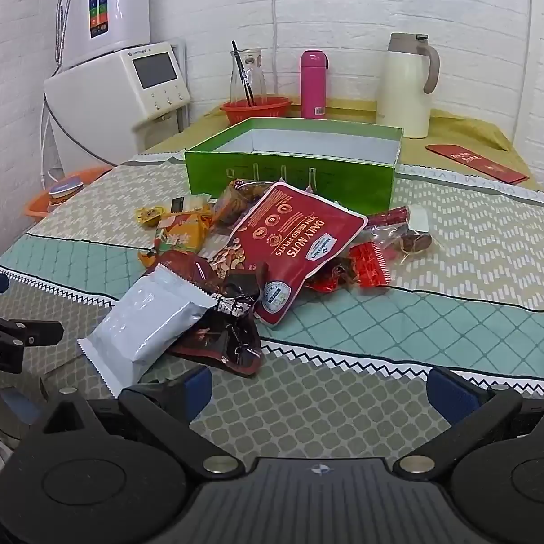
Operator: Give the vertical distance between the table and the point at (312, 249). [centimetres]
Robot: 2.8
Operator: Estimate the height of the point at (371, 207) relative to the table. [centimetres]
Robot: 1.5
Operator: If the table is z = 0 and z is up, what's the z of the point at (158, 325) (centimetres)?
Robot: 3.0
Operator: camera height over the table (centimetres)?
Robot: 19.6
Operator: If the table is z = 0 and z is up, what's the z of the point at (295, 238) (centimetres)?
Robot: 3.4
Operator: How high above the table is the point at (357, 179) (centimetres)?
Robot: 4.9
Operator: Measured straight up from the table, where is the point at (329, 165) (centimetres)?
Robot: 6.3
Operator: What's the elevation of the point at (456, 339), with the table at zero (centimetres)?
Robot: 0.0
